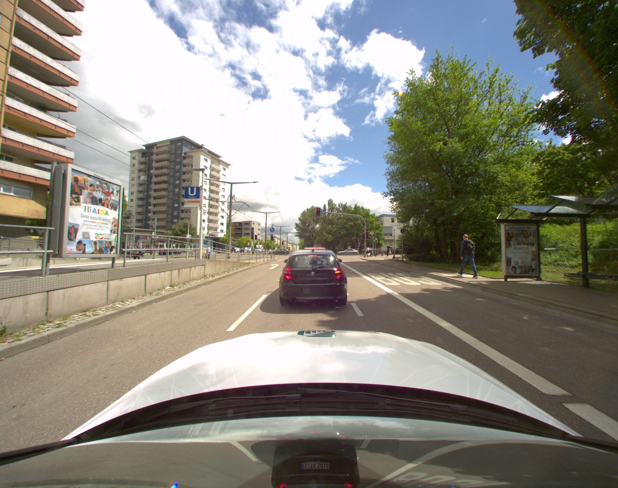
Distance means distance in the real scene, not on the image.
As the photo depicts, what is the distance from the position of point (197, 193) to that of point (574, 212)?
1402cm

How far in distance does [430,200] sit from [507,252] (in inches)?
263

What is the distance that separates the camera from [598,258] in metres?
10.8

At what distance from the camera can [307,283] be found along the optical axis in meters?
5.33

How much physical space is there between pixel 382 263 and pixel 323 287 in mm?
14256

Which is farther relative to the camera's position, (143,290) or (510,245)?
(510,245)

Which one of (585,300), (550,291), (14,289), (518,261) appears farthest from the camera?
(518,261)

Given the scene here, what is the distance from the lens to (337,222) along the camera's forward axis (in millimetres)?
59962

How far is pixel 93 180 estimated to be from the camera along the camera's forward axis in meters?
5.17

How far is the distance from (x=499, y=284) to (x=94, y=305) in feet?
37.1

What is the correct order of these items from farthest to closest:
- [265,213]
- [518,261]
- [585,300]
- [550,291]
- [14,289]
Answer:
1. [265,213]
2. [518,261]
3. [550,291]
4. [585,300]
5. [14,289]

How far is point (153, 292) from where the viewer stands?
6.93m

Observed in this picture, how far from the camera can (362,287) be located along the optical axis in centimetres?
838

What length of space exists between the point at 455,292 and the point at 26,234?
35.6m

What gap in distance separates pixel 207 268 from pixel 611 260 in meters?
18.0

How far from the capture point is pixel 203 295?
7.14 metres

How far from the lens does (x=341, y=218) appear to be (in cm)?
6113

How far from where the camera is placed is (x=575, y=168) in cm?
2095

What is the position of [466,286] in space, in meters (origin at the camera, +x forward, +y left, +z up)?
(8.30, -5.51, -1.57)

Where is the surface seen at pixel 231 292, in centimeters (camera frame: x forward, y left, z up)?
(748, 266, -161)

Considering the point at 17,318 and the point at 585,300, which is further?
the point at 585,300

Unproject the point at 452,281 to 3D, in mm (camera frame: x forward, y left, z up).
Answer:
(9246, -5547, -1512)

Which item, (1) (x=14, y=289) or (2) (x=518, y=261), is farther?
(2) (x=518, y=261)
